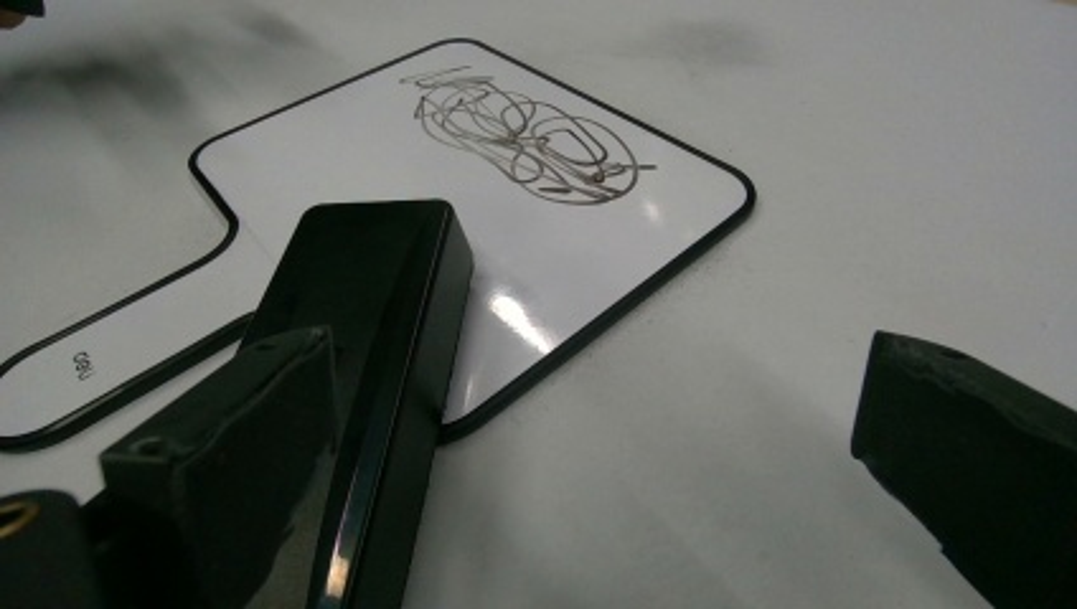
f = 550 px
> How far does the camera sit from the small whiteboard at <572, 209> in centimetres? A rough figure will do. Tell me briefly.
21 centimeters from the camera.
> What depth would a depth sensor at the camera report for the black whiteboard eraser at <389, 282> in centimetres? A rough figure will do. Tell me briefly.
14 centimeters or so.
